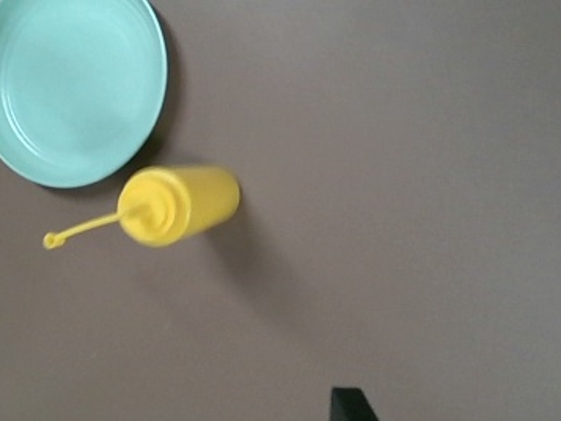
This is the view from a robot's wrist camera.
How far does the spot at (307,41) lie from the point of view of this shot? Roughly is fine.

Somewhere near 481 mm.

How far does the spot at (178,186) lie from the point of view of this shot? Roughly is fine.

Somewhere near 378 mm.

How far does the spot at (54,303) lie from the point of view of this shot? Roughly is fine.

Somewhere near 551 mm.

How far does the spot at (514,349) lie from the point of view of this shot? Roughly is fine.

Somewhere near 464 mm.

How far does the spot at (69,247) lie from the point of view of this shot? Roughly is fine.

Somewhere near 543 mm.

How far does the spot at (286,16) lie from the point of view of this shot? Roughly is fine.

Somewhere near 483 mm.

Compute the depth of the spot at (8,96) in camera coordinates. Roughly is fine.

Around 539 mm.

